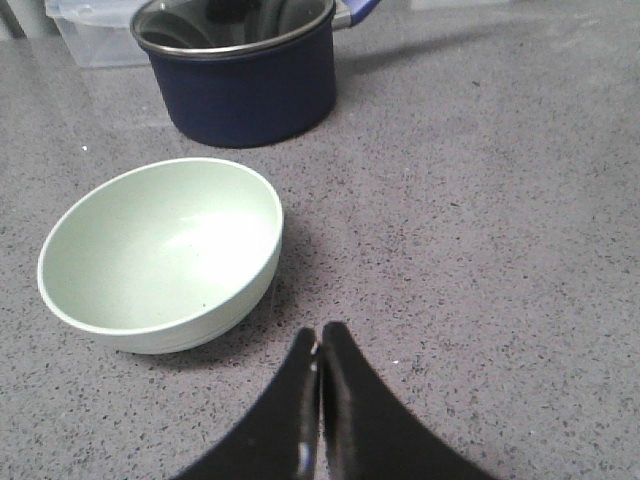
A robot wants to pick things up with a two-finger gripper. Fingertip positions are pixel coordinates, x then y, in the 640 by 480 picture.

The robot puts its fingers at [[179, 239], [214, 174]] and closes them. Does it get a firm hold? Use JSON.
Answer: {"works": true}

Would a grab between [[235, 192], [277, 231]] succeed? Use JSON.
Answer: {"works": false, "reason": "too_narrow"}

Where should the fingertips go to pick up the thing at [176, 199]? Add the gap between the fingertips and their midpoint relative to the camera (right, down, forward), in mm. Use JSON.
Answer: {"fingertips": [[37, 364], [142, 288]], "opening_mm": 63, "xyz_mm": [-123, 53, 272]}

